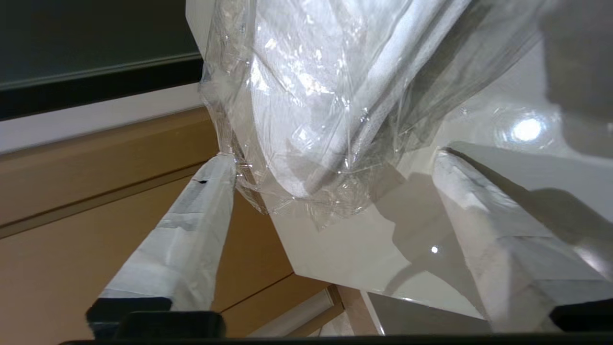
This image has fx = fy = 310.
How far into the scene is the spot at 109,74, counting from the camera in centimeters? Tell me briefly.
51.4 centimetres or so.
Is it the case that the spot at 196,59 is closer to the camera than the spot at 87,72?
Nope.
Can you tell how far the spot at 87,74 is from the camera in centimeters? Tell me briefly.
50.2 centimetres.
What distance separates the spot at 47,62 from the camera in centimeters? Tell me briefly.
The depth is 51.1 centimetres.
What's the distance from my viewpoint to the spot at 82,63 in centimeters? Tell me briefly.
50.4 centimetres.
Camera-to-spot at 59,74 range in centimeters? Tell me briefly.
Its depth is about 49.8 centimetres.
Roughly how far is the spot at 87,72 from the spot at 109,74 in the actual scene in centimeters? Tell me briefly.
roughly 3.1 centimetres
